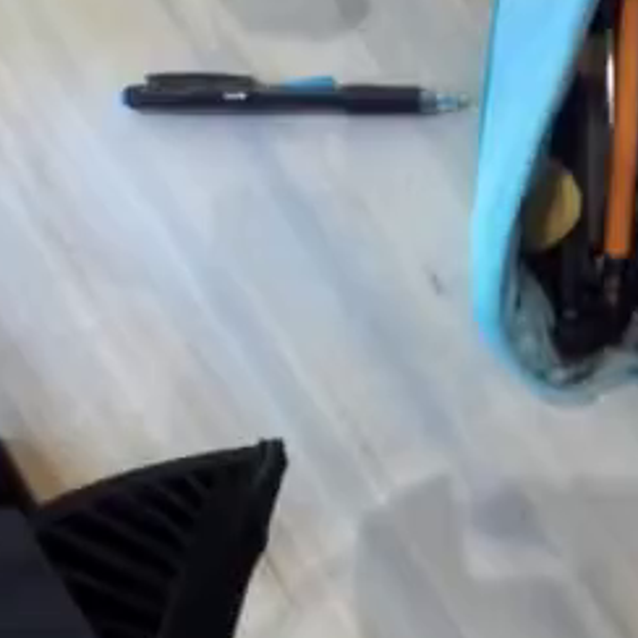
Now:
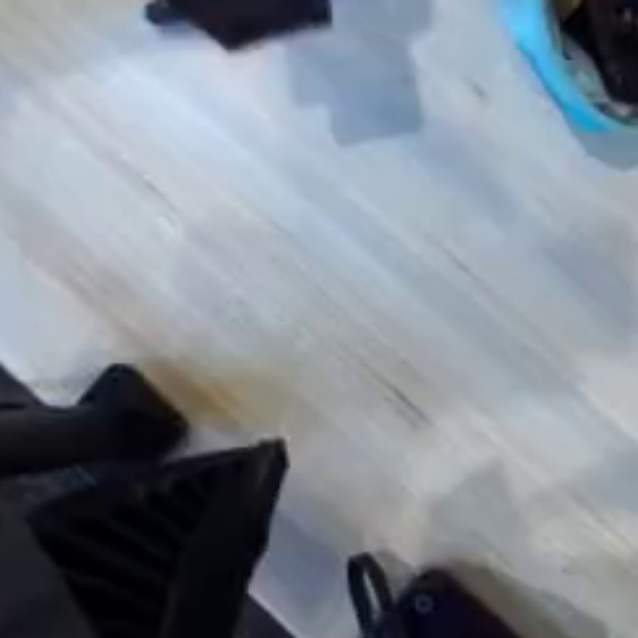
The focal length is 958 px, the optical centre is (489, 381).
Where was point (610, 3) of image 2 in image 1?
[585, 253]
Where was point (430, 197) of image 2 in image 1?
[356, 370]
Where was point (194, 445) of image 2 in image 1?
hidden
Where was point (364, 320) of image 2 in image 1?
hidden
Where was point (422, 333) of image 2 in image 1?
[307, 503]
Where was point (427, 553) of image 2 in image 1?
out of view
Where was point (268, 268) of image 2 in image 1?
[171, 388]
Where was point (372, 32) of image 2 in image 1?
[347, 188]
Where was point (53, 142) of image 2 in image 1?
out of view
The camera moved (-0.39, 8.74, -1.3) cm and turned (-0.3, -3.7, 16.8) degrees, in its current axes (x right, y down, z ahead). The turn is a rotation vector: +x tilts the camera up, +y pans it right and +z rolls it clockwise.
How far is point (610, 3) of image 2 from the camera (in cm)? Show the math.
Match in image 1: (585, 253)
Lens distortion: small
Without the rotation = (585, 253) rotated by (0.3, 3.7, -16.8) degrees = (605, 215)
Parallax in y = 215 - 3 = 212 px
Pixels from centre = 215 - 381 = -166 px
Depth = (focal length · move down - pixels from centre · move ahead) / parallax = (958 · 8.74 - (-166) · (-1.3)) / 212 = (8372.92 - 215.8) / 212 = 8157.12 / 212 = 38.5 cm
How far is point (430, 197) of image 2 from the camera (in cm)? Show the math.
Match in image 1: (356, 370)
Lens distortion: small
Without the rotation = (356, 370) rotated by (0.3, 3.7, -16.8) degrees = (419, 395)
Parallax in y = 395 - 197 = 198 px
Pixels from centre = 395 - 381 = 14 px
Depth = (focal length · move down - pixels from centre · move ahead) / parallax = (958 · 8.74 - 14 · (-1.3)) / 198 = (8372.92 - (-18.2)) / 198 = 8391.12 / 198 = 42.4 cm
